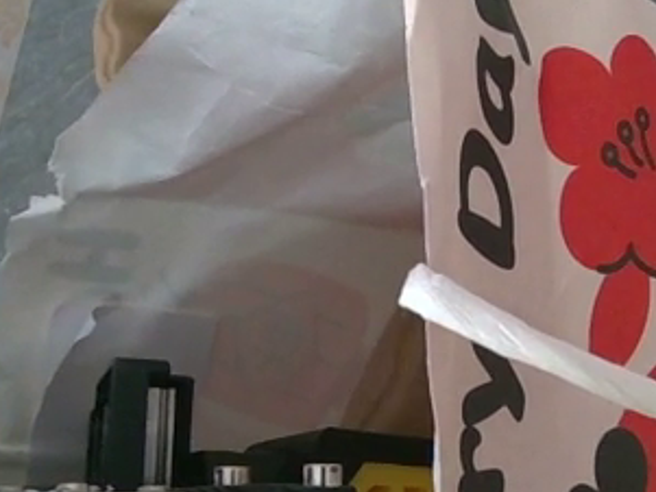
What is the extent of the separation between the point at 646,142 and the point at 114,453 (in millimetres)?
107

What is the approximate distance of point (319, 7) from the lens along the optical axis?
0.15m

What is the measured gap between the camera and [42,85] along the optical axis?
743 mm

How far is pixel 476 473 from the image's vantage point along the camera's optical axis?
0.10 meters

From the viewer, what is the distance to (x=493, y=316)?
0.300 feet

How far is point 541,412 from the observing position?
0.363 feet

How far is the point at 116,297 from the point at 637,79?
0.439ft

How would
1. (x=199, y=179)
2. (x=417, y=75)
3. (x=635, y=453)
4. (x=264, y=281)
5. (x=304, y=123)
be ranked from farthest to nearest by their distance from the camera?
1. (x=264, y=281)
2. (x=199, y=179)
3. (x=304, y=123)
4. (x=635, y=453)
5. (x=417, y=75)

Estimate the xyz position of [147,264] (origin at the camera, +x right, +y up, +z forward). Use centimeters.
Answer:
(-4.4, -0.5, 21.7)

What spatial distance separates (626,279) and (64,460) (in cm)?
14.0

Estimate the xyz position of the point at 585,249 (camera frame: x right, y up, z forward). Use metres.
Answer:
(0.039, 0.000, 0.125)

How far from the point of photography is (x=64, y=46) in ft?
2.42

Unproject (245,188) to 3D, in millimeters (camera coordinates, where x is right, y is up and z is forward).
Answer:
(-19, 13, 207)

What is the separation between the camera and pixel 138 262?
0.22 metres

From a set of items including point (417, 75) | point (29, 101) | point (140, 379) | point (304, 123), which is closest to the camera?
point (417, 75)

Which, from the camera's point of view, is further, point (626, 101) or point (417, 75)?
point (626, 101)

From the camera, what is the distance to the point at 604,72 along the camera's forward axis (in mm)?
137

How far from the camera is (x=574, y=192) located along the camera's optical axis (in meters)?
0.12

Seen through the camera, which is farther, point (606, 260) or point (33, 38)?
point (33, 38)

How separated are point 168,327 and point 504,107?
0.13m

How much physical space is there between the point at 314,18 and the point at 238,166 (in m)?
0.06

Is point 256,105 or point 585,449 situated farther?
point 256,105

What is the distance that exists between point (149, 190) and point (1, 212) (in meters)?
0.57
